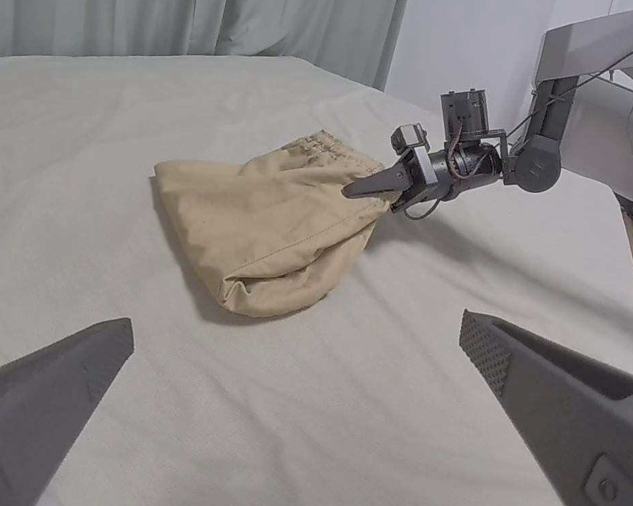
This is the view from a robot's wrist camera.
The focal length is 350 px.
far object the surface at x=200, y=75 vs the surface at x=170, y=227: surface at x=200, y=75
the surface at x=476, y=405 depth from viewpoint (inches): 11.9
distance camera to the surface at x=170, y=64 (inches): 37.3
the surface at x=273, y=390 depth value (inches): 10.8
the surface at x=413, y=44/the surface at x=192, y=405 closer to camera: surface at x=192, y=405
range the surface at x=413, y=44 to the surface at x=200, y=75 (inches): 61.6
